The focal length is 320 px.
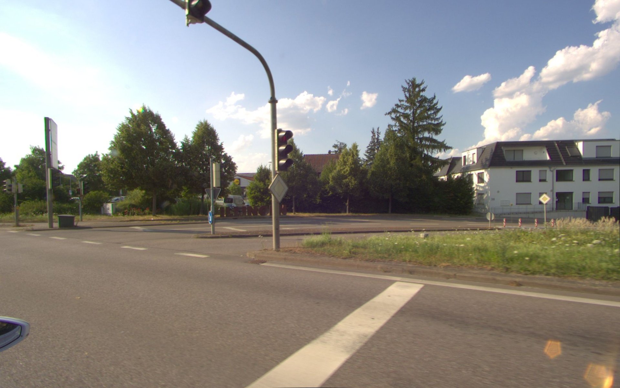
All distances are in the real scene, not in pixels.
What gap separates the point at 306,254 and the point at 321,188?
2763 cm

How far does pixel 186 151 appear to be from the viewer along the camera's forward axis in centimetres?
3047

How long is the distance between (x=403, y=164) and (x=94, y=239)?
106 feet

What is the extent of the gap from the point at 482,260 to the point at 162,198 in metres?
39.2

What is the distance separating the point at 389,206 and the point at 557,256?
33835mm

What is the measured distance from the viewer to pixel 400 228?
23.6 m

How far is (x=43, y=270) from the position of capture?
7251mm

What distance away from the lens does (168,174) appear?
2868cm

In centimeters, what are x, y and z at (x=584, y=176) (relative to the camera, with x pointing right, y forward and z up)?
(3647, 4221, 298)

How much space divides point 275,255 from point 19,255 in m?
7.72

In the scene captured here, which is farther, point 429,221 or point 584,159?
point 584,159

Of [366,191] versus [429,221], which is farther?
[366,191]

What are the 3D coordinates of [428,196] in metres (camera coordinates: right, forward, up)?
(15.37, 41.44, 0.39)

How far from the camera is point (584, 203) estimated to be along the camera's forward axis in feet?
139

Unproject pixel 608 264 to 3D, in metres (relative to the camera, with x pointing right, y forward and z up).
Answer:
(5.48, 5.81, -1.13)

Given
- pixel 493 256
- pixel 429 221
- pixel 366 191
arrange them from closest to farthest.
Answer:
pixel 493 256
pixel 429 221
pixel 366 191

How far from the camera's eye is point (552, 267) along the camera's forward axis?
5.85 meters

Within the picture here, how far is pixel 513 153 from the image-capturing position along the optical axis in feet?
148

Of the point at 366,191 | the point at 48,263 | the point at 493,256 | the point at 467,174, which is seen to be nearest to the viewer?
the point at 493,256

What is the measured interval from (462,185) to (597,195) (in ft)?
61.0

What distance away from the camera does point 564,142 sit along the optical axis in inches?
1732

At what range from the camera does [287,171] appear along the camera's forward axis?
9016mm

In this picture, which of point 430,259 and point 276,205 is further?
point 276,205
